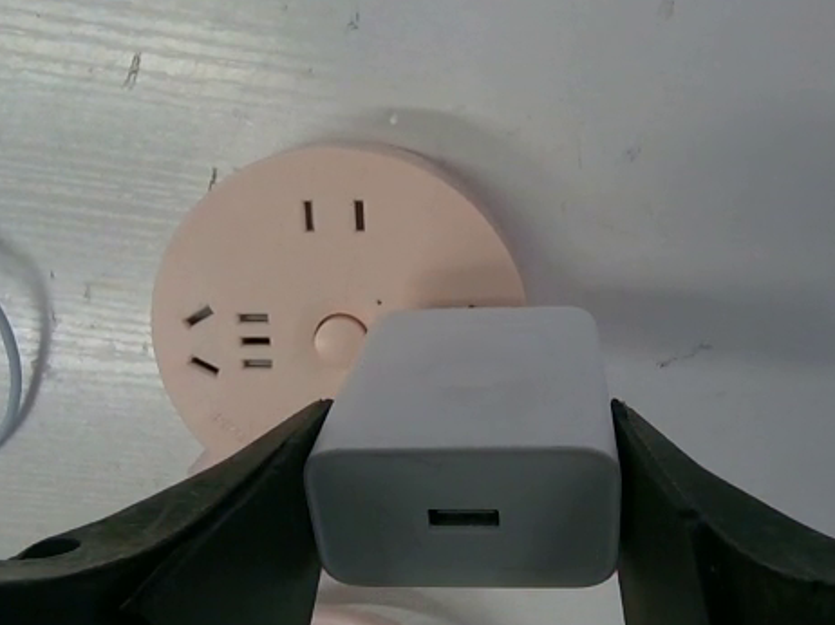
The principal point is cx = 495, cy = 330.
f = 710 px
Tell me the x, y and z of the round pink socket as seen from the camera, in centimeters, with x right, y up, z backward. -5.9, 1.0, -18.3
